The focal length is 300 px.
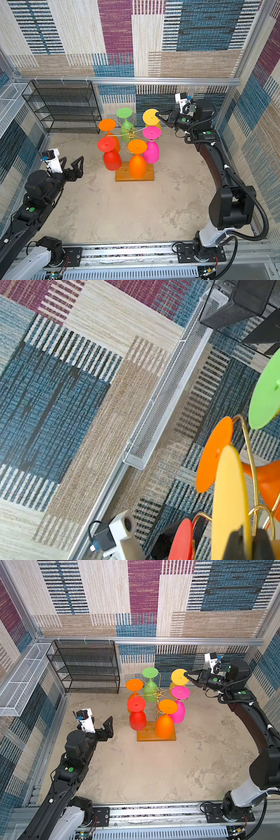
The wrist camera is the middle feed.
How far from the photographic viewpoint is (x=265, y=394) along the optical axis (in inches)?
9.21

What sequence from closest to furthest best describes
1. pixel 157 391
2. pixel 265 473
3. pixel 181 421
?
pixel 265 473
pixel 157 391
pixel 181 421

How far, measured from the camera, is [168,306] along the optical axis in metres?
0.804

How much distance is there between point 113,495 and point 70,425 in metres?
0.194

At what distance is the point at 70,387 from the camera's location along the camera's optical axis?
838mm

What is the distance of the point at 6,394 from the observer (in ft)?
2.760

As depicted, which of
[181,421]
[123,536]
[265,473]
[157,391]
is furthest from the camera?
[181,421]

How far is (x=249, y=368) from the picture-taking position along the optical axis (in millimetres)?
824

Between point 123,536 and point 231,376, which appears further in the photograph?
point 231,376

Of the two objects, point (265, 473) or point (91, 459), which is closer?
point (265, 473)

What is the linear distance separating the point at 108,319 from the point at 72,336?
0.299 ft

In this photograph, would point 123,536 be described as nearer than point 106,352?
Yes

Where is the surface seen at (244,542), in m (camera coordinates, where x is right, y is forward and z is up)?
(0.029, 0.084, -0.032)

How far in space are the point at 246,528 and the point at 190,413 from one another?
2.523 ft

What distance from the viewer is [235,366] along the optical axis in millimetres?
824

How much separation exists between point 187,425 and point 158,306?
1.025 feet

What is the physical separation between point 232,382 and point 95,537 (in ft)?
1.690

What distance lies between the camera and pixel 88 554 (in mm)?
897

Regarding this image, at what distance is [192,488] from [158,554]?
0.388m

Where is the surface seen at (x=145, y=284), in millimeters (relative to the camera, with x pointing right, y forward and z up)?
(14, 797, 332)

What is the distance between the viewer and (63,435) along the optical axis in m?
0.856

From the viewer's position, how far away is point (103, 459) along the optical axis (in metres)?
0.866

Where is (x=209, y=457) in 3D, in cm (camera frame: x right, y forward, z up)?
(7.2, 32.0, -3.7)
